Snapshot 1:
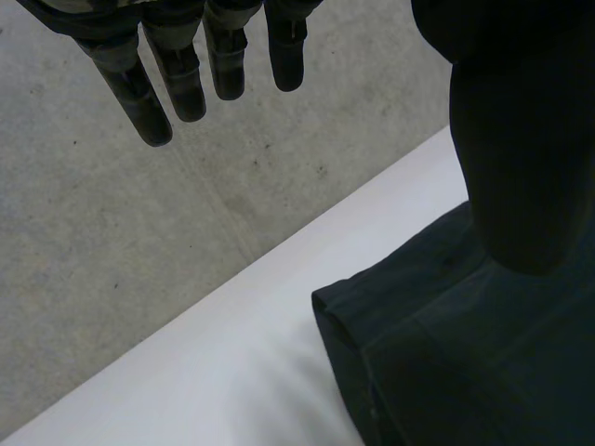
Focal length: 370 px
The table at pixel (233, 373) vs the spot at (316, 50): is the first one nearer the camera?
Yes
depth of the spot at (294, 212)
~27.7 in
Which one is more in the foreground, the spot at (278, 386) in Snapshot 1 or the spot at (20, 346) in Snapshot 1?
The spot at (278, 386) in Snapshot 1
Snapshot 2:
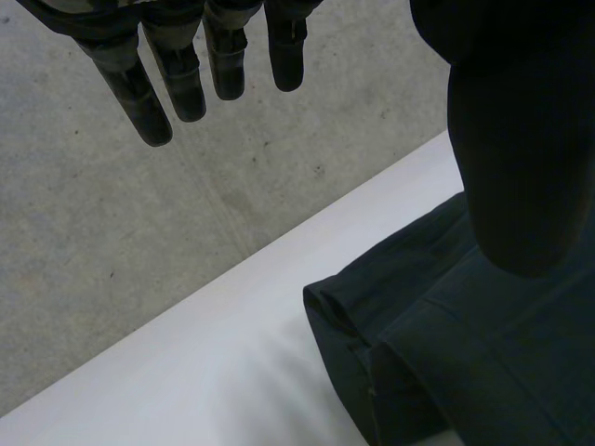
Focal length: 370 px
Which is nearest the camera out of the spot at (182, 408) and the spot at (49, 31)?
The spot at (182, 408)
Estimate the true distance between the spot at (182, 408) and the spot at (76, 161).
~16.5 in
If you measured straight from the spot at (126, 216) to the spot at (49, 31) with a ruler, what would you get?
~11.5 in
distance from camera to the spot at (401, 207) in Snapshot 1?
~20.8 in
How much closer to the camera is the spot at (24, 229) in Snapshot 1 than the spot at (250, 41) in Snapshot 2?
5.4 in
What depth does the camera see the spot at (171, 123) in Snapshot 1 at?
~23.8 in
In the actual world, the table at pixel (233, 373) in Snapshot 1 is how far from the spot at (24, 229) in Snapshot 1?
~15.6 in
